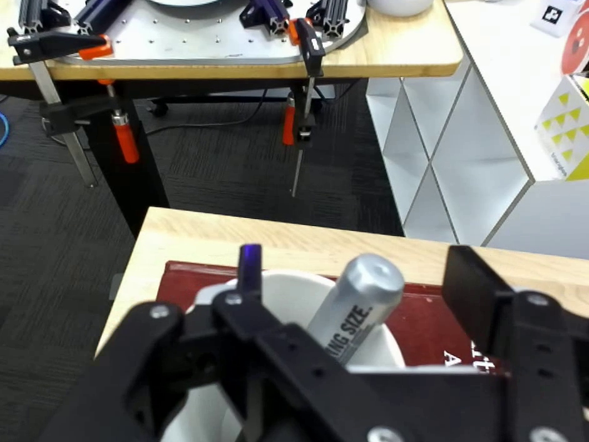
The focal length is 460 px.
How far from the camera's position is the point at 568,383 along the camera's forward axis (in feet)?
0.283

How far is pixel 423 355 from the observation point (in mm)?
272

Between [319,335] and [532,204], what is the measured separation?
755 mm

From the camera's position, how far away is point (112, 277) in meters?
1.269

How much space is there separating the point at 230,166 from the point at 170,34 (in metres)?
0.956

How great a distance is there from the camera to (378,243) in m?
0.358

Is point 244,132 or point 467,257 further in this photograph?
point 244,132

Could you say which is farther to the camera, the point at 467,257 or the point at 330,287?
the point at 330,287

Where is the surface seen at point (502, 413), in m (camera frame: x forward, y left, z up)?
(0.086, -0.038, -0.035)

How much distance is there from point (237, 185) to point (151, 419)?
1.393 metres

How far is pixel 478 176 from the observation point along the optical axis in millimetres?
943

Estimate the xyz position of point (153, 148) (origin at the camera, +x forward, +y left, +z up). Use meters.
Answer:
(1.544, 0.483, 0.249)

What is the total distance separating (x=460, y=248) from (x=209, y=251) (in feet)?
0.740

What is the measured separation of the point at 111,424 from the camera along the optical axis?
7.8 cm

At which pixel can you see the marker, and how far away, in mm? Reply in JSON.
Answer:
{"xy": [354, 315], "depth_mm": 151}

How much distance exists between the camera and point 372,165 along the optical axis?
1550 mm

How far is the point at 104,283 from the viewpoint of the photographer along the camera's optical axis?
125.8 cm

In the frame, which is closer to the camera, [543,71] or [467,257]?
[467,257]
